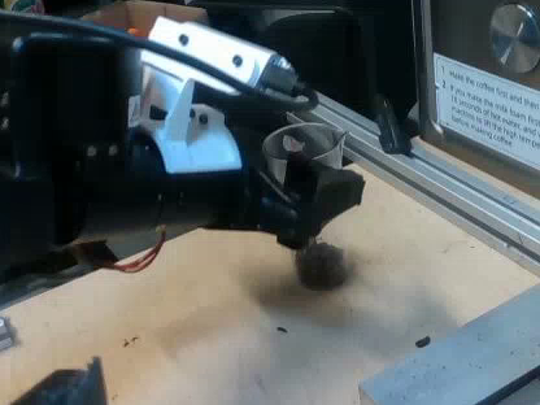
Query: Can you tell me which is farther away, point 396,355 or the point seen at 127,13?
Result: The point seen at 127,13.
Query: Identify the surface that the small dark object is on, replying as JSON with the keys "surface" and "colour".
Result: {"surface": "flat tabletop", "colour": "light tan"}
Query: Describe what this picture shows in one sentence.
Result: A black and white robot arm reaches over a pale work surface towards a small dark object, with a metal container and a metal-fronted machine bearing printed coffee-making instructions behind it.
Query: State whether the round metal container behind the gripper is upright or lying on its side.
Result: The round metal container is standing upright.
